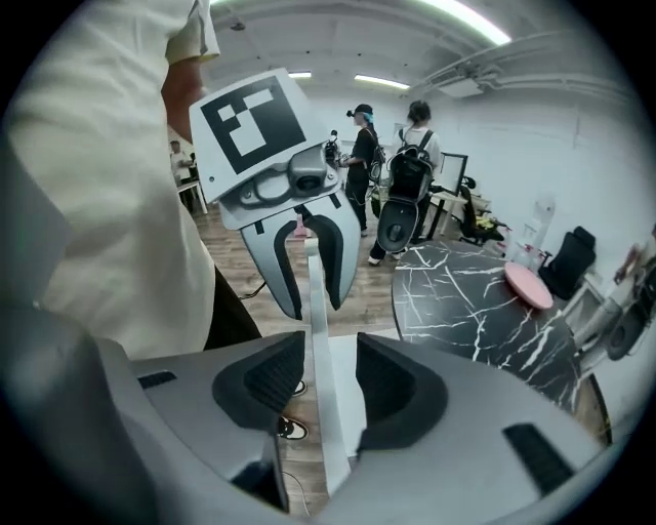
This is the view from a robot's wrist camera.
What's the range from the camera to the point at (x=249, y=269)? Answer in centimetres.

Maybe 148.0 cm.

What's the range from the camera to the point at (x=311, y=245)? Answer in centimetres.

Maybe 26.0 cm.

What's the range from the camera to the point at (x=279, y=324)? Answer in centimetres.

Maybe 106.3 cm.

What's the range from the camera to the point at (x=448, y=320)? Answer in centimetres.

Maybe 29.5 cm.

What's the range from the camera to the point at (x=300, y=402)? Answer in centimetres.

Maybe 64.3 cm.

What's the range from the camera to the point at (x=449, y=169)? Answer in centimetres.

Maybe 133.3 cm.

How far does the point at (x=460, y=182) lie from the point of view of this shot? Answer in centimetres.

Around 122.8 cm.

